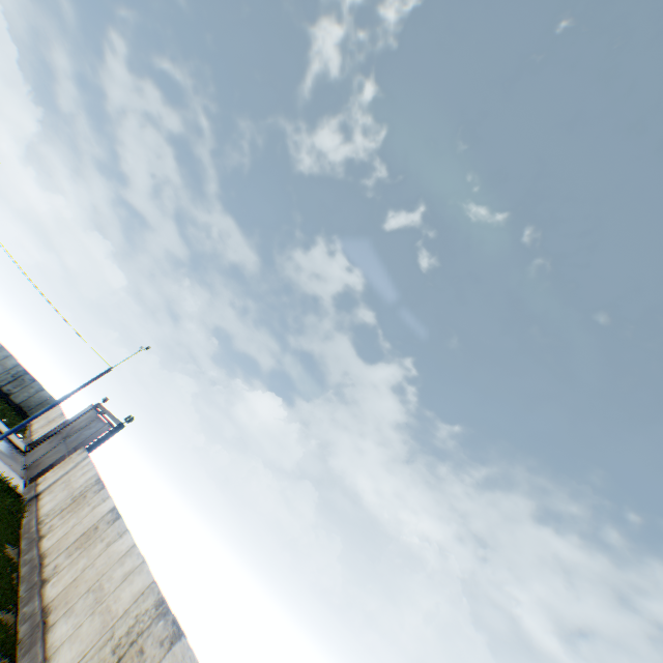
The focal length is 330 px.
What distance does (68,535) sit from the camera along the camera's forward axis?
14.1 meters

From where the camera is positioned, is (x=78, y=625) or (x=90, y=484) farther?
(x=90, y=484)

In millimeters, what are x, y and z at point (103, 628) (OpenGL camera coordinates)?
(-6422, -8345, -9320)

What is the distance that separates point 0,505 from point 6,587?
600 cm

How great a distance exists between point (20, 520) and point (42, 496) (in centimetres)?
201

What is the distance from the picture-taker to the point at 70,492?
17469 mm

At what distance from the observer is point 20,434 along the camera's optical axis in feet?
104

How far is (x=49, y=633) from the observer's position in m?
10.0

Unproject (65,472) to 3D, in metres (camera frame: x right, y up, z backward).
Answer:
(-16.07, -8.55, -20.05)

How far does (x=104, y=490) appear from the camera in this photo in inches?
634

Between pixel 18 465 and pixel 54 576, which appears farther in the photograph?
pixel 18 465

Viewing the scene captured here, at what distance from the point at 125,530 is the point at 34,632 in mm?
3222

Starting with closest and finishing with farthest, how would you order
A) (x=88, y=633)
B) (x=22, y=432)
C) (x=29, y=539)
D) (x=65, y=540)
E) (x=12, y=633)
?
(x=88, y=633) < (x=12, y=633) < (x=65, y=540) < (x=29, y=539) < (x=22, y=432)

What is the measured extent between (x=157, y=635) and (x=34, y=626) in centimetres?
559

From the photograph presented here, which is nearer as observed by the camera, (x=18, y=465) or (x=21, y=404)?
(x=18, y=465)

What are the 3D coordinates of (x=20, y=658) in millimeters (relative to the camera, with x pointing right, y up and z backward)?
(-9046, -9497, -9633)

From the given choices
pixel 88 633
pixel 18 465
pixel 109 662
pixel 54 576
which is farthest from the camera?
pixel 18 465

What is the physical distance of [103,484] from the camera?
1669cm

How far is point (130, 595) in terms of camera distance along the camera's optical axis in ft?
32.5

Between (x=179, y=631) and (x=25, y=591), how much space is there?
864 cm

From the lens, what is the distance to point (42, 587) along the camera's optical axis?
39.1ft

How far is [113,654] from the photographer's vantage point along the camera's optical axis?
8500mm

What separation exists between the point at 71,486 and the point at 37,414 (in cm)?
509
